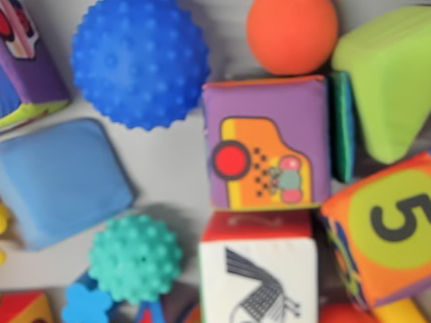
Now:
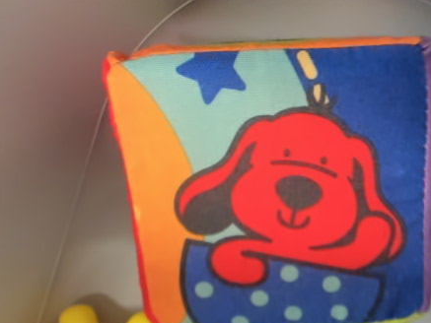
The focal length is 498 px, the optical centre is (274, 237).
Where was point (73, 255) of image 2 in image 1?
out of view
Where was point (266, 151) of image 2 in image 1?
out of view
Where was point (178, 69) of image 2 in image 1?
out of view
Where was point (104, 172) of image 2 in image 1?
out of view
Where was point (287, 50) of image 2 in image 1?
out of view
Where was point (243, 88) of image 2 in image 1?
out of view
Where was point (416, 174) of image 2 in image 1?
out of view
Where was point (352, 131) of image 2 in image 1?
out of view
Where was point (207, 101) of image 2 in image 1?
out of view
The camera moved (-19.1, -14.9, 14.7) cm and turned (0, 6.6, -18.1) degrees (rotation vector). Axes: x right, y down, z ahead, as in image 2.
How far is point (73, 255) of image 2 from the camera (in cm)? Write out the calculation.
Match in image 1: out of view, so can't triangulate
Depth by eye ≈ 19.9 cm
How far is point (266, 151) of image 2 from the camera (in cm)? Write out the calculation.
Match in image 1: out of view, so can't triangulate
Depth by eye ≈ 12.1 cm
